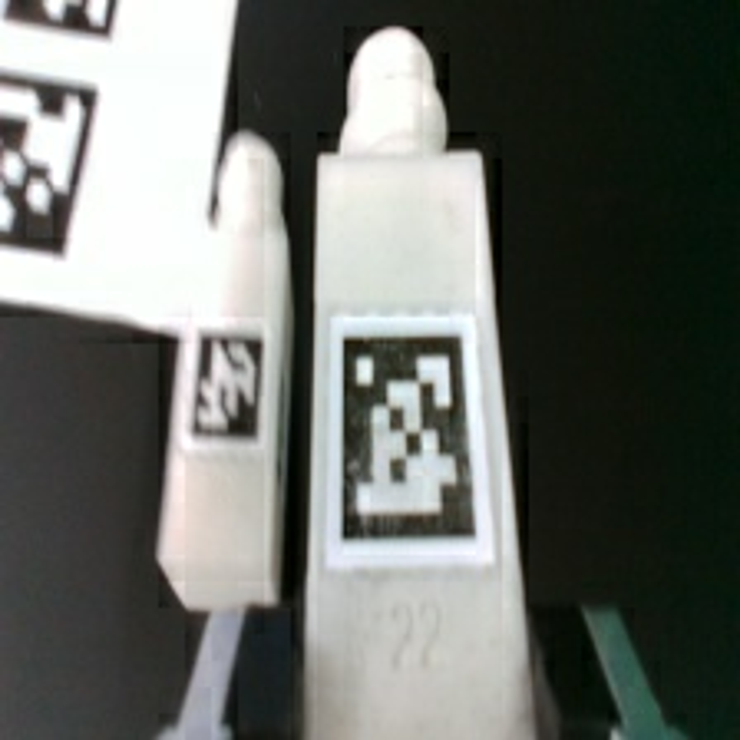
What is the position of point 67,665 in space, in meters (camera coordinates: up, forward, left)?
(-0.052, 0.160, 0.094)

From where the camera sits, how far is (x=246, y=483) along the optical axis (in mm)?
150

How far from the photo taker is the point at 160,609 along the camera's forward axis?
16.7 cm

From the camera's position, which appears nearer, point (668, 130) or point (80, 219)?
point (80, 219)

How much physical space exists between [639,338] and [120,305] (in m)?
0.201

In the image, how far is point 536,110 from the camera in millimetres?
237

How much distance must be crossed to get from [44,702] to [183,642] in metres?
0.041

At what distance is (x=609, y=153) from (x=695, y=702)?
0.430 ft

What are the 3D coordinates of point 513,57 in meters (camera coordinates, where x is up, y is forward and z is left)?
(0.081, 0.245, -0.065)

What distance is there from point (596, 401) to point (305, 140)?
0.431ft

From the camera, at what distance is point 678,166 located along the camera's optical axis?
0.236 m

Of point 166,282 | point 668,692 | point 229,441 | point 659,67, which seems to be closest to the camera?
point 229,441

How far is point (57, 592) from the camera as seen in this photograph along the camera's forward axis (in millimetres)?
165

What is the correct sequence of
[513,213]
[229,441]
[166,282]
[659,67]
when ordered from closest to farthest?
1. [229,441]
2. [166,282]
3. [513,213]
4. [659,67]

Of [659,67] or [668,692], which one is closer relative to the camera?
[668,692]

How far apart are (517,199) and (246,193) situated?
114mm

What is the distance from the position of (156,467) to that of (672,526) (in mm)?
183

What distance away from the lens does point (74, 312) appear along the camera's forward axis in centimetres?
19.1

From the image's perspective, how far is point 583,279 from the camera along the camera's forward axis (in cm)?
21.5

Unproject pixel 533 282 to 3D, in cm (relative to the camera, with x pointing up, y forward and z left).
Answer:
(1.9, 21.3, -6.4)

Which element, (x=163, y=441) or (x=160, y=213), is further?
(x=160, y=213)

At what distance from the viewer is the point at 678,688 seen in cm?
17.5

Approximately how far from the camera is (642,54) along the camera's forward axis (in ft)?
0.831
